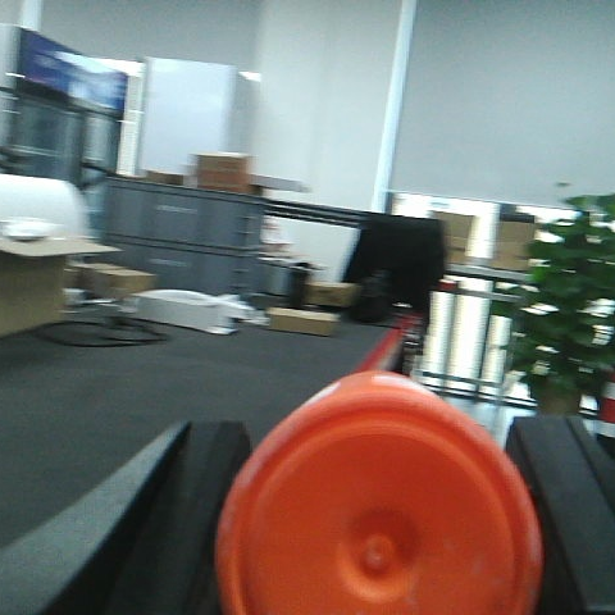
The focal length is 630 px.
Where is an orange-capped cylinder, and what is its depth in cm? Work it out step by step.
Location: (379, 502)
Endpoints: (229, 493), (527, 493)
Span in the image = 527 - 229 = 298 px
Physical span ≈ 4.3 cm
Distance from the camera = focal length · physical span / span in the image = 630 · 4.3 / 298 = 9.1 cm
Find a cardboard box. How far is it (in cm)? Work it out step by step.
Location: (297, 320)
Endpoints: (270, 317), (335, 325)
Span in the image = √((335 - 270)² + (325 - 317)²) = 65 px
Physical span ≈ 15.8 cm
Distance from the camera = focal length · physical span / span in the image = 630 · 15.8 / 65 = 153.1 cm
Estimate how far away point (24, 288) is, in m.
1.518
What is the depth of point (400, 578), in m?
0.087
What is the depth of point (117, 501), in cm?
8.7
